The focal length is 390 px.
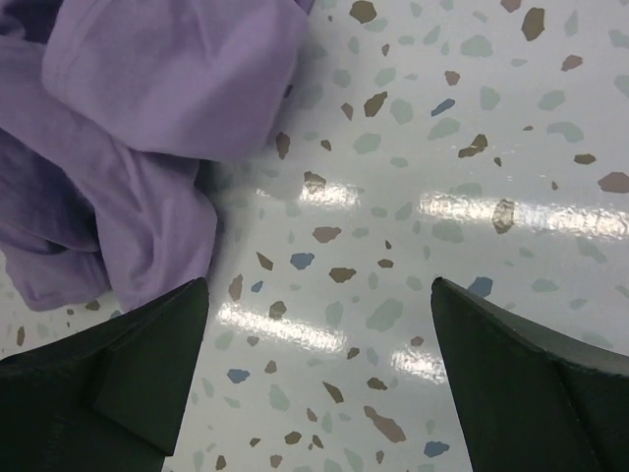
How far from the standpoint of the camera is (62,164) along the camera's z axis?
240mm

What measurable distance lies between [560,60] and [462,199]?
98 millimetres

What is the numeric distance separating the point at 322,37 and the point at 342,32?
0.015m

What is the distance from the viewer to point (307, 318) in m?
0.276

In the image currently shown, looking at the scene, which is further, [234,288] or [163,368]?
[234,288]

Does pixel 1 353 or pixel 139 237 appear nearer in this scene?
pixel 139 237

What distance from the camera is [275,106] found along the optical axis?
0.245 metres

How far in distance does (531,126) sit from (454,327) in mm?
165

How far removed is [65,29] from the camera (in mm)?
212

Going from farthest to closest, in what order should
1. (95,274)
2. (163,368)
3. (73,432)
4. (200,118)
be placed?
(95,274) → (200,118) → (163,368) → (73,432)

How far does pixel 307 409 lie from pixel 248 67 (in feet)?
0.742

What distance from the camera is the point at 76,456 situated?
0.237 ft

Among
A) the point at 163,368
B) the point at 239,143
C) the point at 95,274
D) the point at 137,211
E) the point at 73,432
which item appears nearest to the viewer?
the point at 73,432

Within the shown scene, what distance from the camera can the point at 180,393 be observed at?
0.396 feet

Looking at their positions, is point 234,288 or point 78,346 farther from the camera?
point 234,288

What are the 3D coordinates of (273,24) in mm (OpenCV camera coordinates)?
(-28, -125, 220)

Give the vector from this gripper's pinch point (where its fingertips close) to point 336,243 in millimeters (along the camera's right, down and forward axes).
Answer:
(11, -17, 122)

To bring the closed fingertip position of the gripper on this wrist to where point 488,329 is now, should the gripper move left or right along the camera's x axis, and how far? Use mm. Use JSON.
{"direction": "right", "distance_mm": 44}

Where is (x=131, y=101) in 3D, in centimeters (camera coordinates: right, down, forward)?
(-11.1, -8.1, 22.3)

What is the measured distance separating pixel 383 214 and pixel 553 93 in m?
0.123

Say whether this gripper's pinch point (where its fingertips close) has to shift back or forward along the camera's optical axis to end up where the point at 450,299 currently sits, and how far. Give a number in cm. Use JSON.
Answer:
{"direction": "back", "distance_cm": 2.1}

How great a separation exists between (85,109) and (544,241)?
27.7 centimetres

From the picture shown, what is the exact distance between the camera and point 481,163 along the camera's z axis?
9.41 inches

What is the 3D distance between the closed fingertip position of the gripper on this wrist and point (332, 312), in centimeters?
12.4

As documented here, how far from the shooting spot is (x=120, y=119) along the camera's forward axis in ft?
0.723

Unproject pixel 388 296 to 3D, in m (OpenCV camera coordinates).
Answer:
(0.044, 0.036, 0.255)

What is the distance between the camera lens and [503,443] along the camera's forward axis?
0.091m
